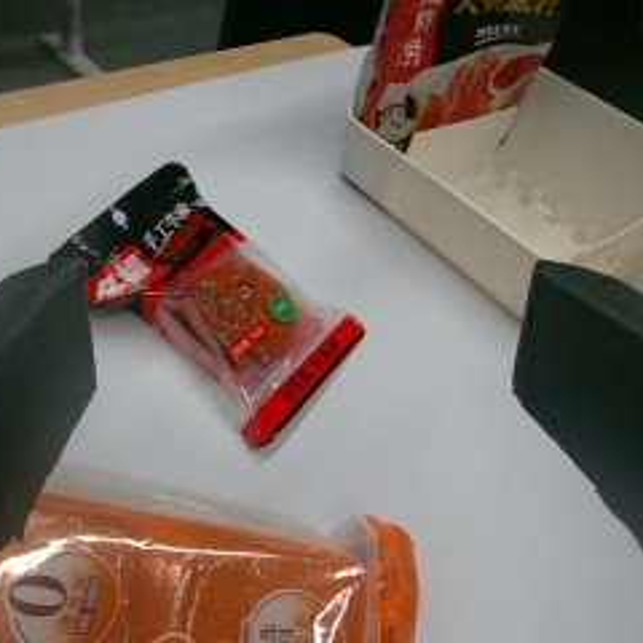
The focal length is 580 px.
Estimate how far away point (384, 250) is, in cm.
39.5
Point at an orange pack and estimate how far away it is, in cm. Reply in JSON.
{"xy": [121, 574], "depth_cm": 20.6}
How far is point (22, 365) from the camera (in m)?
0.076
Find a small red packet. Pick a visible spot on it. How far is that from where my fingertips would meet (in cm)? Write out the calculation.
Where the fingertips would meet: pixel (296, 296), depth: about 10.8 cm
Small red packet: pixel (178, 269), depth: about 31.2 cm
Ahead = object depth - fingertip depth = 31.2 - 10.8 = 20.4 cm
Right of the fingertips: about -5.4 cm
Down from the fingertips: about -2.4 cm
Total distance = sqrt(ahead^2 + right^2 + down^2) = sqrt(20.4^2 + (-5.4)^2 + (-2.4)^2) = 21.2 cm
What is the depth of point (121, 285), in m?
0.304
